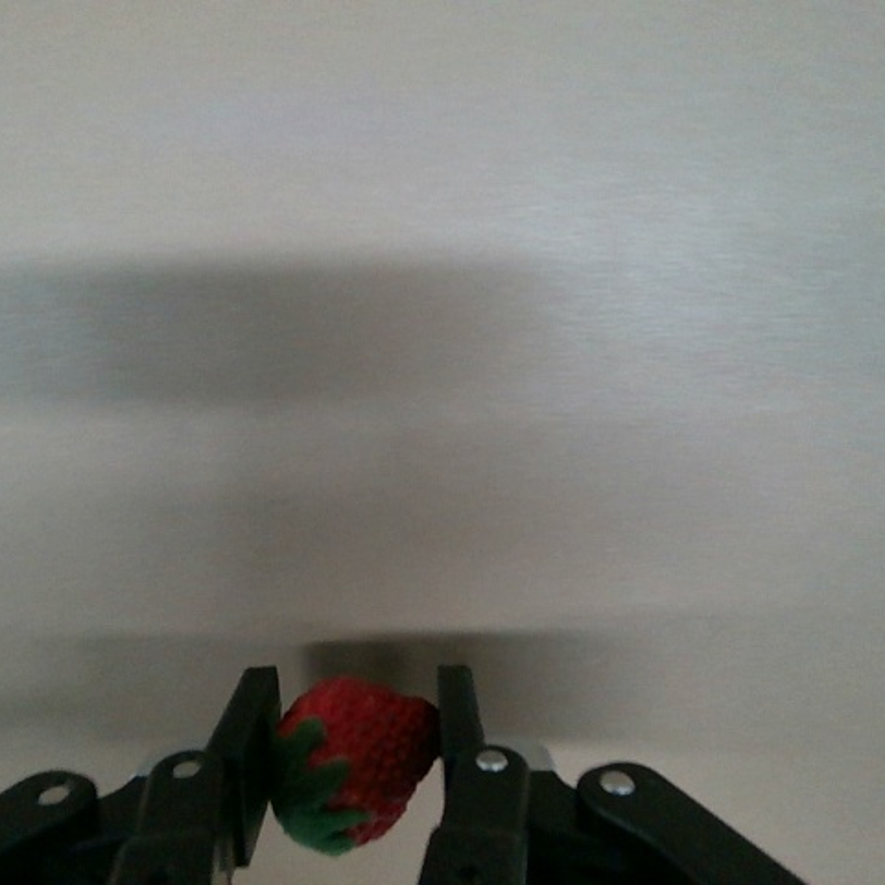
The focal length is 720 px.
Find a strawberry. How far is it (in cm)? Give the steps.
Pixel: (356, 742)
Opposite edges: (274, 745), (415, 788)
Size in the image = √((415 - 274)² + (788 - 745)²) = 147 px
True size ≈ 3.0 cm
Depth = focal length · true size / size in the image = 720 · 3.0 / 147 = 14.7 cm
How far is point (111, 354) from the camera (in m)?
0.160
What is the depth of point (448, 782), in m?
0.119
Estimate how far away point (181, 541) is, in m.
0.167
